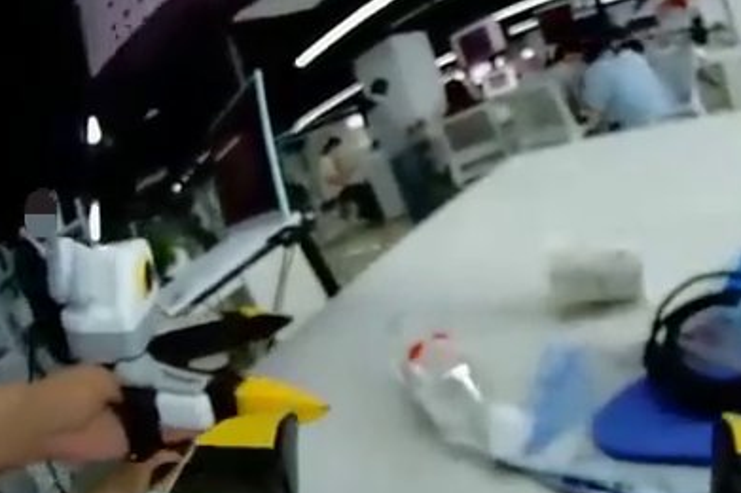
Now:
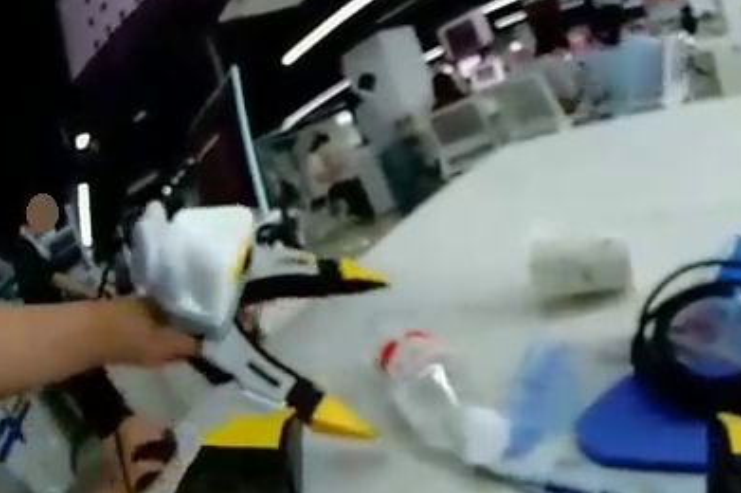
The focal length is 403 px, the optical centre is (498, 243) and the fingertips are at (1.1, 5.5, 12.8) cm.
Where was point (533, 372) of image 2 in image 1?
[551, 374]
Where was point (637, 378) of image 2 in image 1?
[650, 380]
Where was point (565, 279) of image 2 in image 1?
[581, 288]
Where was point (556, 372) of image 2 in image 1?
[572, 374]
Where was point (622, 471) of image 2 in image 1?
[634, 464]
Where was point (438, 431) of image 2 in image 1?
[462, 427]
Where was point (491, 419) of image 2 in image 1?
[513, 417]
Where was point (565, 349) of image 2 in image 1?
[581, 353]
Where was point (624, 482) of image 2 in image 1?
[636, 474]
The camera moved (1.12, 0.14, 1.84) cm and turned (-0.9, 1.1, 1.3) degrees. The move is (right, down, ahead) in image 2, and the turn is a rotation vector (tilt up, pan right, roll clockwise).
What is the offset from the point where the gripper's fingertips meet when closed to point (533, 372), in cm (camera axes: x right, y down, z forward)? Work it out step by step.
In image 1: (551, 374)
Lens distortion: too large to triangulate
Estimated depth ~ 25.3 cm
Right of the camera ~ 2.3 cm
Down from the camera ~ 8.5 cm
Offset = (right, down, depth) - fingertips = (2.3, 8.5, 25.3) - (1.1, 5.5, 12.8) = (1.2, 3.0, 12.5) cm
Between the fingers? no
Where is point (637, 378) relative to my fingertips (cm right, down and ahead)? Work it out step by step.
In image 1: (650, 380)
Lens distortion: too large to triangulate
Estimated depth ~ 22.3 cm
Right of the camera ~ 8.4 cm
Down from the camera ~ 8.1 cm
Offset = (right, down, depth) - fingertips = (8.4, 8.1, 22.3) - (1.1, 5.5, 12.8) = (7.3, 2.6, 9.5) cm
Between the fingers? no
